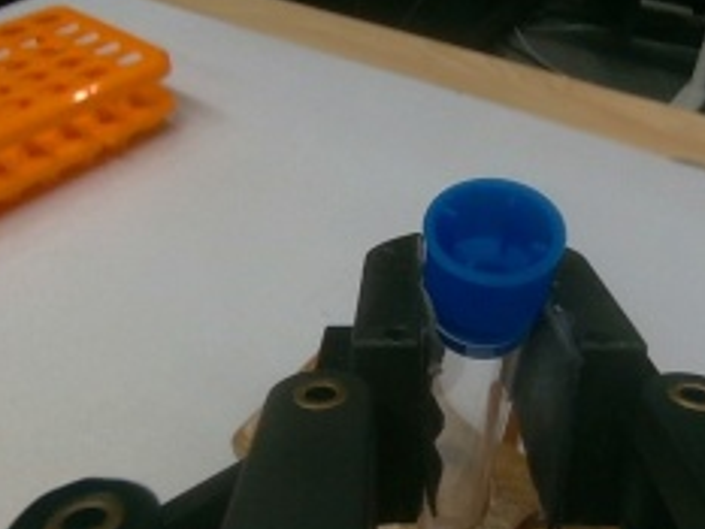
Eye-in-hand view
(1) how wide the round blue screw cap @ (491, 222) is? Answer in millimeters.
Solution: approx. 15 millimeters
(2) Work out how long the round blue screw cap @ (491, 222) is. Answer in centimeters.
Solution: approx. 2.3 centimeters
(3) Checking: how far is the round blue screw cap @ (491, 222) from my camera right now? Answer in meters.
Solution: approx. 0.083 meters
